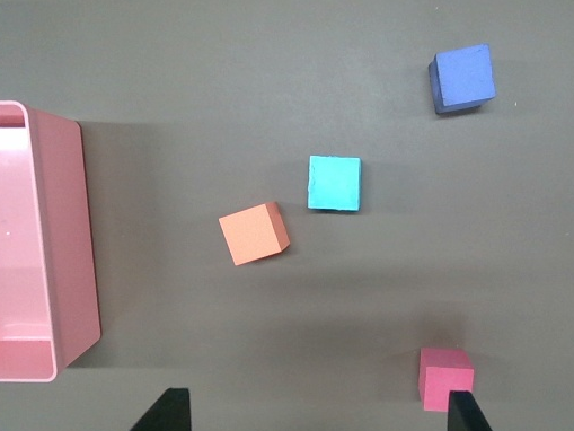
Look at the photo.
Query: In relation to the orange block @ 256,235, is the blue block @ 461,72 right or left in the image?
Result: right
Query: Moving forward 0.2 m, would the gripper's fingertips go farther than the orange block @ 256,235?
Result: nope
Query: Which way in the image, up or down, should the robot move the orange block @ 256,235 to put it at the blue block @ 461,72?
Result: up
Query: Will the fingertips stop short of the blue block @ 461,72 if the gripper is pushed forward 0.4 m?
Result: nope
